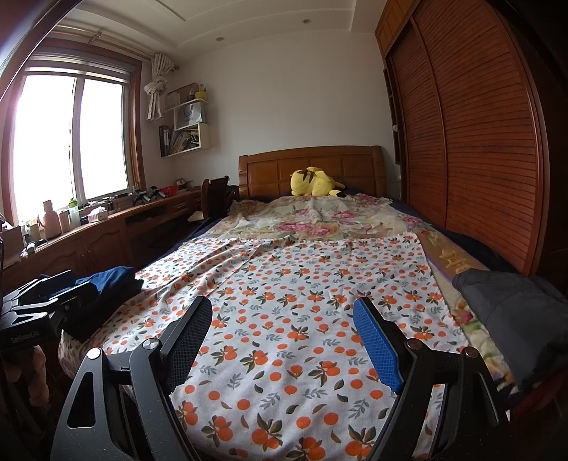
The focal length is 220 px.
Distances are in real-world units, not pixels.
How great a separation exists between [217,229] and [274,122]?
4.407 feet

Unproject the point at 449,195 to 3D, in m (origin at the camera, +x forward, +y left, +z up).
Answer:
(0.949, -0.936, 0.261)

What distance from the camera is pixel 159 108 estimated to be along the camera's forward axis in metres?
1.586

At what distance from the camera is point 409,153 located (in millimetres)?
1440

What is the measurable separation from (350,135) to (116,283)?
2173 millimetres

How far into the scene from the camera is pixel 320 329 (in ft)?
1.337

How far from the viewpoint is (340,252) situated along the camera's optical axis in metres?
0.787

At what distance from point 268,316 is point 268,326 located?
0.112 ft

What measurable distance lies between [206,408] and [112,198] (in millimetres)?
1776

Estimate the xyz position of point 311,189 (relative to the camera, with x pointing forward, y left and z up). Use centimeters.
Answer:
(182.9, -23.9, 45.0)

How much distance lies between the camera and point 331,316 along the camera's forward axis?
44.1 cm

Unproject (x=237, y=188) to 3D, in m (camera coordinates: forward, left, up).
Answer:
(2.139, 0.468, 0.546)

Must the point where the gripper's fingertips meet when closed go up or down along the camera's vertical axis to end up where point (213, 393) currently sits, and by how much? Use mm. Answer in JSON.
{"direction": "down", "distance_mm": 201}

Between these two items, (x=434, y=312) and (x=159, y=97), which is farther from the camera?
(x=159, y=97)

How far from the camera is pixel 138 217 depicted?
135.5cm

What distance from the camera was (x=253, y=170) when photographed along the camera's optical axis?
81.54 inches

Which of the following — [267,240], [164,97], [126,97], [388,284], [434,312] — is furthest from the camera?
[164,97]

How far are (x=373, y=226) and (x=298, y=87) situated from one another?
1717 mm

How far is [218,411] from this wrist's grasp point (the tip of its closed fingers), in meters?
0.253

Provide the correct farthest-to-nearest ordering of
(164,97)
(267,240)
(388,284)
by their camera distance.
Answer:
(164,97), (267,240), (388,284)

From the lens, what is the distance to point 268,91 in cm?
187.5

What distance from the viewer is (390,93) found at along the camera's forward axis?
159.0 centimetres

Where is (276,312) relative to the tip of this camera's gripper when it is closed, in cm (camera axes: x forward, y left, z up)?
(34.4, 1.6, -12.4)

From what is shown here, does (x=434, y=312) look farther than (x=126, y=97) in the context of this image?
No

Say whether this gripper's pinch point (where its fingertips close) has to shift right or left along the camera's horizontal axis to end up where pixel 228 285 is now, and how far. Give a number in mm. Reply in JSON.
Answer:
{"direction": "left", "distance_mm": 161}

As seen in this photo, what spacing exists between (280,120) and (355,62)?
1.097 metres
